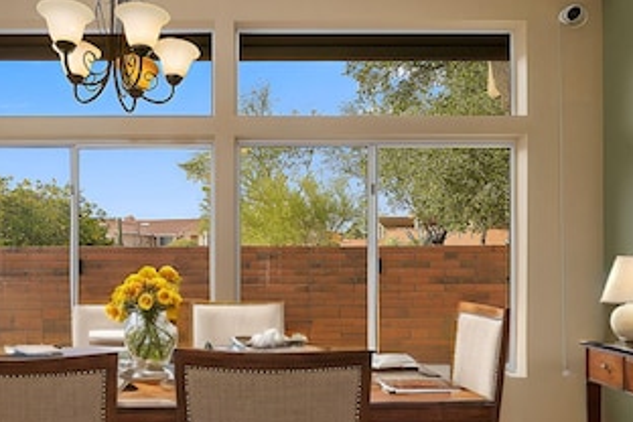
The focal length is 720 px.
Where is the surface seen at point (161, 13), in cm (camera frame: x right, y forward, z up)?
(-54, 244, 68)

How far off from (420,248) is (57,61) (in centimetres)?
249

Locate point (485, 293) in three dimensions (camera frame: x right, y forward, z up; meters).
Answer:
(1.01, 4.52, -0.51)

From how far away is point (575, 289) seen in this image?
4456 millimetres

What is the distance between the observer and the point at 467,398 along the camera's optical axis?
83.4 inches

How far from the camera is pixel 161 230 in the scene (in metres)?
4.29

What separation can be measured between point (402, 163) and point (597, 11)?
1441 millimetres

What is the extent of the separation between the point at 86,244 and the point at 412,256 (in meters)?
1.99

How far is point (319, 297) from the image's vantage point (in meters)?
4.39

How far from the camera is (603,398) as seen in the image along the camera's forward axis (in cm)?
435

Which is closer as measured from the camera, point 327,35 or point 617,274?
point 617,274

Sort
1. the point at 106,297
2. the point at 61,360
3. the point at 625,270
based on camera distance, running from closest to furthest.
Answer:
the point at 61,360, the point at 625,270, the point at 106,297

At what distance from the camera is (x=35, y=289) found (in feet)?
13.5

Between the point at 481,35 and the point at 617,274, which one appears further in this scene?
the point at 481,35

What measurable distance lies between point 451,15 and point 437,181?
3.24 ft

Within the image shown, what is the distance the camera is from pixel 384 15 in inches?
174

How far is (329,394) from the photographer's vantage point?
62.9 inches

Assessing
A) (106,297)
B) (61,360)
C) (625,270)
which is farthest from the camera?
(106,297)

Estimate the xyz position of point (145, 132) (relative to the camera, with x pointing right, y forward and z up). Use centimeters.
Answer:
(-102, 419, 46)

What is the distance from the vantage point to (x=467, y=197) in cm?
457

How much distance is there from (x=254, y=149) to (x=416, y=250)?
1.17m

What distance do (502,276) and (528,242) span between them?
10.5 inches

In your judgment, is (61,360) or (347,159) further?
(347,159)
